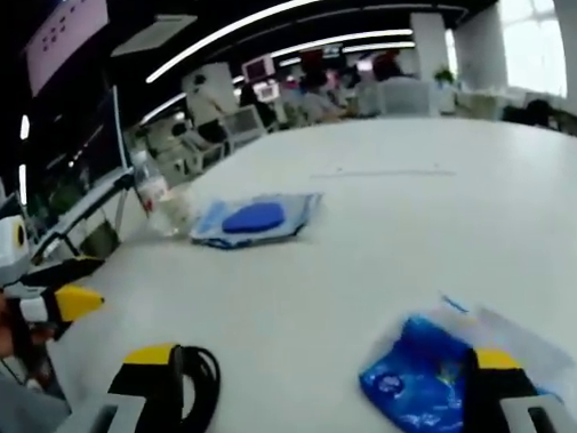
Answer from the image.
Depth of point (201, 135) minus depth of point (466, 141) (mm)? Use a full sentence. Point (201, 135) sits deeper in the scene than point (466, 141), by 2342 millimetres.
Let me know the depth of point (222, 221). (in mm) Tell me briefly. Along the camera's viewing axis, point (222, 221) is 408 millimetres out.
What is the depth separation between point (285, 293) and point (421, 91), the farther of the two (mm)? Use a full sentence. Along the depth axis, point (421, 91) lies beyond point (285, 293) by 1323 millimetres.
